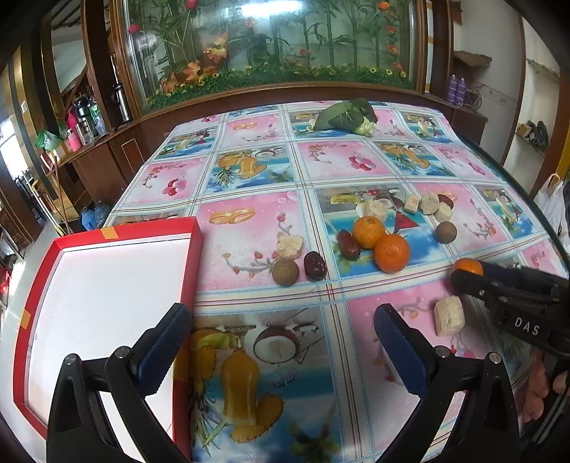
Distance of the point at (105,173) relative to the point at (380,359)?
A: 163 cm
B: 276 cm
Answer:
A
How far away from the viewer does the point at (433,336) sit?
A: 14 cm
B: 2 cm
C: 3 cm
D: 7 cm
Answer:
A
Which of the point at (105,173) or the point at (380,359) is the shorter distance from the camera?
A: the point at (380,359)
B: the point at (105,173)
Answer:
A
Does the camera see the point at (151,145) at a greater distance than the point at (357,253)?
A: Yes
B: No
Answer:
A
